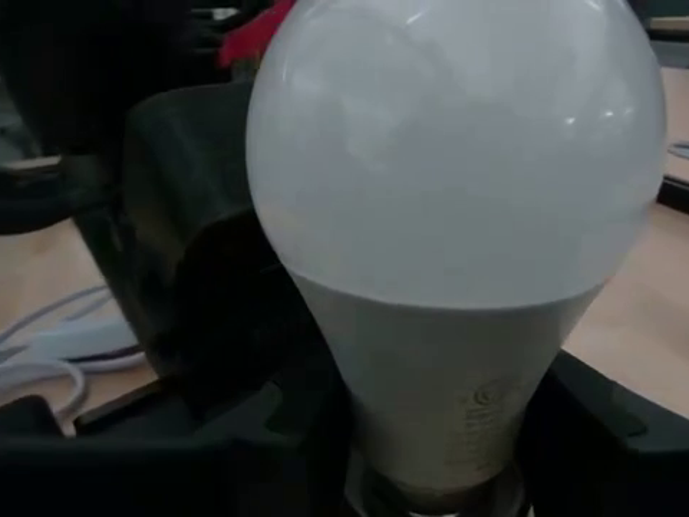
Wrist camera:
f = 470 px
Query: Looking at this wrist-camera photo, should the end effector go up or down to be pointed right at the bulb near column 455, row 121? Return JSON.
Result: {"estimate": "up"}
